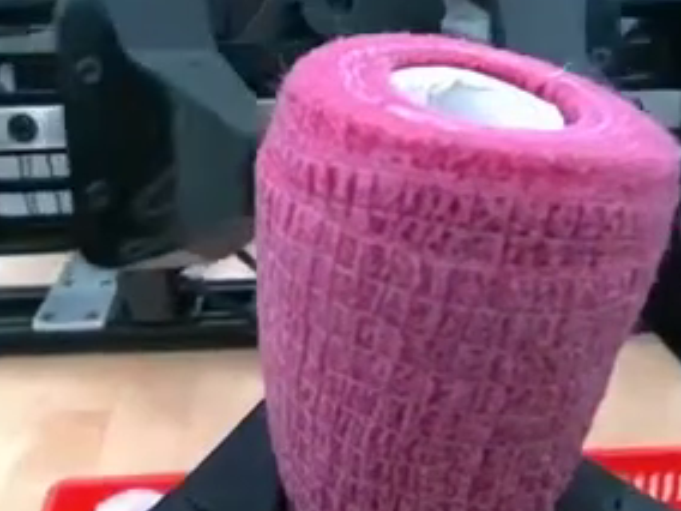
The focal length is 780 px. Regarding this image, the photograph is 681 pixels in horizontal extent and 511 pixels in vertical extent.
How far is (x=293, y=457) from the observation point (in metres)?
0.070

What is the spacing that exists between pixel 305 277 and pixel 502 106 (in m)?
0.024

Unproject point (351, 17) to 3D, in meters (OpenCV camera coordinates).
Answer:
(0.002, -0.057, 0.189)

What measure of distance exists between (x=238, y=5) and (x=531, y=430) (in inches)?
5.83

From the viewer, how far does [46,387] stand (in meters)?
0.495

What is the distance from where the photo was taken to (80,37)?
0.150 m

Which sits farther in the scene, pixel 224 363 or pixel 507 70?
pixel 224 363

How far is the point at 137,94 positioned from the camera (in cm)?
15.0

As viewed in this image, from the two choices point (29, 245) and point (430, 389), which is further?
point (29, 245)

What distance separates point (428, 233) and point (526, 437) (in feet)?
0.067

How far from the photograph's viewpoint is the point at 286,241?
2.49 inches

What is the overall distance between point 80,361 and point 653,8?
0.437 metres

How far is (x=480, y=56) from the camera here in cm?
7.6

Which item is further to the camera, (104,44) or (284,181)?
(104,44)

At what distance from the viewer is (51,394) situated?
487mm

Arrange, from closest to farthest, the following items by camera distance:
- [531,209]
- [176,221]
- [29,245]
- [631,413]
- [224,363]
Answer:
1. [531,209]
2. [176,221]
3. [29,245]
4. [631,413]
5. [224,363]

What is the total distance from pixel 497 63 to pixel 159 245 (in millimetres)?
86

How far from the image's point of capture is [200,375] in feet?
1.671

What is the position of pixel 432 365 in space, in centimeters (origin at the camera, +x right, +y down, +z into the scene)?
(0.7, 0.9, 6.1)

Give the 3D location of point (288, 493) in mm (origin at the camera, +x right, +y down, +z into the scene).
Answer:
(-5, 23, 73)

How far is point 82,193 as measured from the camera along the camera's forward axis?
0.520 ft

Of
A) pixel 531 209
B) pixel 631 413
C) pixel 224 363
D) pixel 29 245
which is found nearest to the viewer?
pixel 531 209

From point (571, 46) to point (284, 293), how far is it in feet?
0.399
